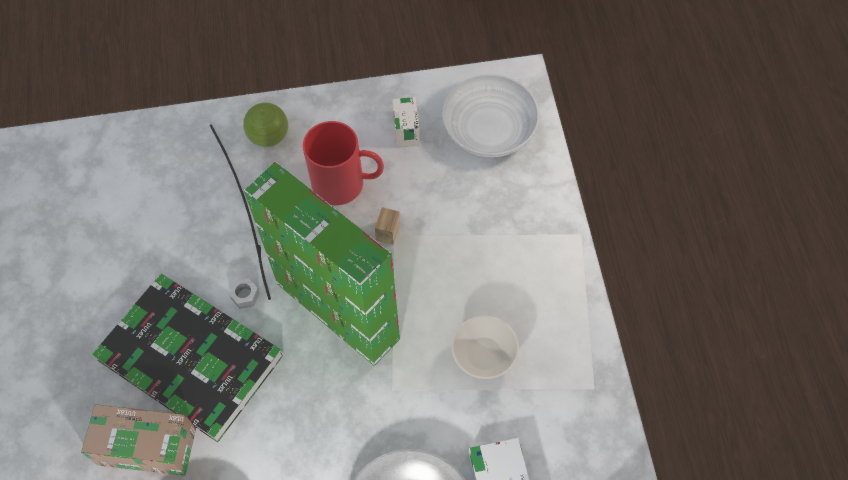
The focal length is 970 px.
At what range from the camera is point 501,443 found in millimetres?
1342

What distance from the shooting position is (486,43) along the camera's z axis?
2.54 m

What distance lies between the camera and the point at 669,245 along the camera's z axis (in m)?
2.26

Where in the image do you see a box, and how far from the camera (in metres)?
[406, 122], 1.558 metres

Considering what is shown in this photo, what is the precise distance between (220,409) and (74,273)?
0.34 meters

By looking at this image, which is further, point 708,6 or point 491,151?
point 708,6

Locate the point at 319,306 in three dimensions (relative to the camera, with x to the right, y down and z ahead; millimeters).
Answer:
(-151, 96, 1396)

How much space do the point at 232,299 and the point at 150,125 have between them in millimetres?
366

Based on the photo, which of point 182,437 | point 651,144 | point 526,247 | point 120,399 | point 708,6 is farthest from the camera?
point 708,6

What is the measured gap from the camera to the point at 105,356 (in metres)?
1.41

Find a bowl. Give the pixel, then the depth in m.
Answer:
(490,115), 1.621 m

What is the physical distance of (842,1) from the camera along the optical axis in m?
2.59

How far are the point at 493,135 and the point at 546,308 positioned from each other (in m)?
0.32

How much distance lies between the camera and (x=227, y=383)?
4.556ft

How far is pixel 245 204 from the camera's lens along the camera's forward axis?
1548 mm

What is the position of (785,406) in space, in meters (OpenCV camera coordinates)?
(0.777, 0.358, 2.080)

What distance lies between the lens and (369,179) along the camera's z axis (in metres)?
1.54

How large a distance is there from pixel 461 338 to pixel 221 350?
35.1 centimetres

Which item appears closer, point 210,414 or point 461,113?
point 210,414
